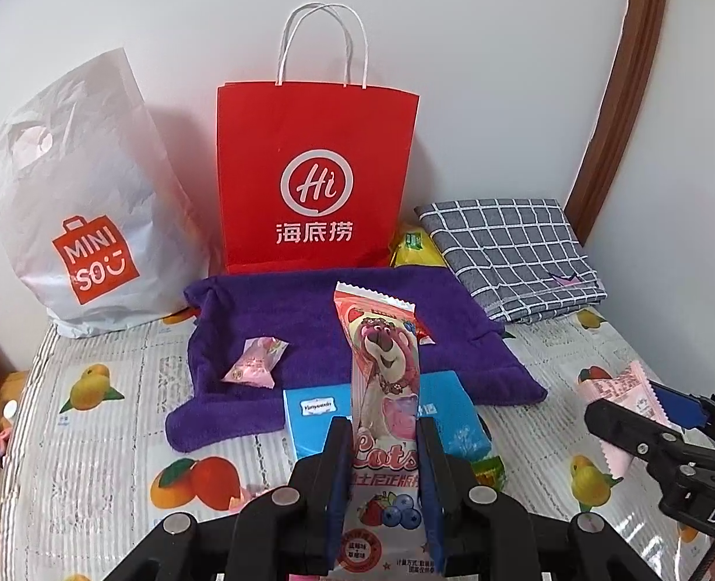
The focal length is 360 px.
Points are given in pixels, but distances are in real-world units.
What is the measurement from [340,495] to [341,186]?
0.375m

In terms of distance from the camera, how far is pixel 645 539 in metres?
0.204

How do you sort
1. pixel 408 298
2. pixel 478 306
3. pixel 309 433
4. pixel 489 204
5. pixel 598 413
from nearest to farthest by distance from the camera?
pixel 598 413 → pixel 309 433 → pixel 478 306 → pixel 408 298 → pixel 489 204

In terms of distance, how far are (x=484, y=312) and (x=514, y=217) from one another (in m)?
0.260

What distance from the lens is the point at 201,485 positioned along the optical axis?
0.247m

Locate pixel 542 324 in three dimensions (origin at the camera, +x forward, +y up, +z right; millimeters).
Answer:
(492, -46, 280)

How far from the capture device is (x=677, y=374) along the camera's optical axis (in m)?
0.480

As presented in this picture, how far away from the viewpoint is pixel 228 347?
1.231 feet

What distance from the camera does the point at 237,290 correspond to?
436 millimetres

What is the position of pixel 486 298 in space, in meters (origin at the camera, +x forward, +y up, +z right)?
(0.461, -0.009, 0.172)

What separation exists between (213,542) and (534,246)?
2.116ft

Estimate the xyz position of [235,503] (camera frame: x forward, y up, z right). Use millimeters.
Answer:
(240, -167, -102)

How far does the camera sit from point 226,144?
343 millimetres

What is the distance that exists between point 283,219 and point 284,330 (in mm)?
131

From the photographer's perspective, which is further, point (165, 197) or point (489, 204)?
point (489, 204)

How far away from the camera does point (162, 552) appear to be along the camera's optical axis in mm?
49

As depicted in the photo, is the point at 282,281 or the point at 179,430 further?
the point at 282,281

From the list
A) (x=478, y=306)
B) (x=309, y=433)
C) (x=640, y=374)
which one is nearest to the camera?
(x=640, y=374)

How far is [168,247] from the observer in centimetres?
36.2

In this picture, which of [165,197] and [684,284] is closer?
[165,197]

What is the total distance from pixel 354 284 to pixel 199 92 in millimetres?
336

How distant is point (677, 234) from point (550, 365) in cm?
40.9

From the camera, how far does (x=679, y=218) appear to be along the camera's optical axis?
457 millimetres
